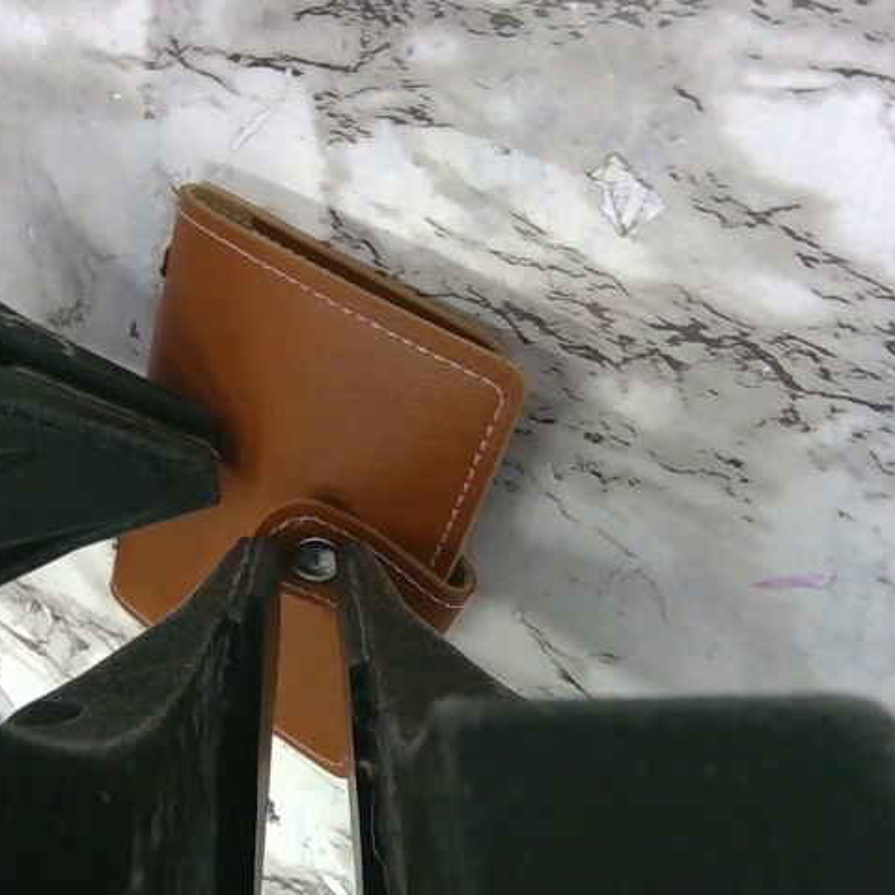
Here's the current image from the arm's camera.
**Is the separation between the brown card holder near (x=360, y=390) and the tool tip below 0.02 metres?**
nope

